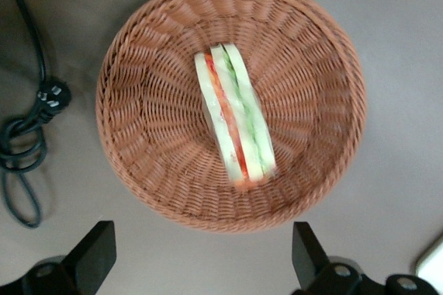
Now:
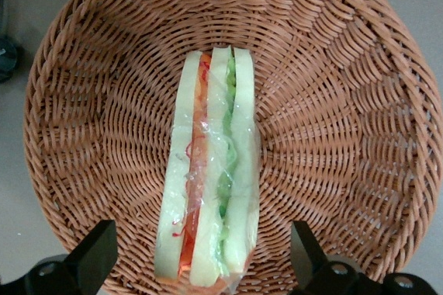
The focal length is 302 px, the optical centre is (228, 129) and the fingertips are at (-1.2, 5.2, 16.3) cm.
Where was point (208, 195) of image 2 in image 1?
[244, 135]
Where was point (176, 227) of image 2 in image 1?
[233, 157]
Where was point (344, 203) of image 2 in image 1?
[317, 123]
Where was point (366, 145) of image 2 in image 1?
[320, 82]
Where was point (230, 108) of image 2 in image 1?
[235, 83]
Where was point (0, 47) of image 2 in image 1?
[57, 88]
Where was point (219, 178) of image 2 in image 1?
[246, 124]
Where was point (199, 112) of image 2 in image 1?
[218, 92]
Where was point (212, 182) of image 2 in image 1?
[243, 127]
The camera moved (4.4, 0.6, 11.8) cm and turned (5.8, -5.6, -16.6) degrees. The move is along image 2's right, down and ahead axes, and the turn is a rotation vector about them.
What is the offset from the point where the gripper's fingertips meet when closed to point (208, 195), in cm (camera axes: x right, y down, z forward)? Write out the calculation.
In image 1: (244, 135)
Lens distortion: small
With the camera's turn undone = (244, 135) rotated by (-5.8, 5.6, 16.6) degrees = (267, 174)
Parallax in x = 267 - 208 = 59 px
Pixels from centre = 267 - 228 = 39 px
Depth = (focal length * move right - pixels from centre * move ahead) / parallax = (302 * 4.4 - 39 * 11.8) / 59 = (1328.8 - 460.2) / 59 = 868.6 / 59 = 14.7 cm
Right of the camera = (x - centre x) * depth / focal length = (208 - 228) * 14.7 / 302 = -1.0 cm
Down from the camera = (y - centre y) * depth / focal length = (195 - 129) * 14.7 / 302 = 3.2 cm
From the fingertips = (right, down, depth) - fingertips = (-1.0, 3.2, 14.7) - (-1.2, 5.2, 16.3) = (0.2, -2.0, -1.6) cm
Between the fingers? no
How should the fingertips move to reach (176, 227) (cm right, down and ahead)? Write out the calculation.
In image 1: (233, 157)
Lens distortion: small
With the camera's turn undone = (233, 157) rotated by (-5.8, 5.6, 16.6) degrees = (250, 193)
Parallax in x = 250 - 176 = 74 px
Pixels from centre = 250 - 228 = 22 px
Depth = (focal length * move right - pixels from centre * move ahead) / parallax = (302 * 4.4 - 22 * 11.8) / 74 = (1328.8 - 259.6) / 74 = 1069.2 / 74 = 14.4 cm
Right of the camera = (x - centre x) * depth / focal length = (176 - 228) * 14.4 / 302 = -2.5 cm
Down from the camera = (y - centre y) * depth / focal length = (227 - 129) * 14.4 / 302 = 4.7 cm
From the fingertips = (right, down, depth) - fingertips = (-2.5, 4.7, 14.4) - (-1.2, 5.2, 16.3) = (-1.3, -0.5, -1.9) cm
Between the fingers? yes
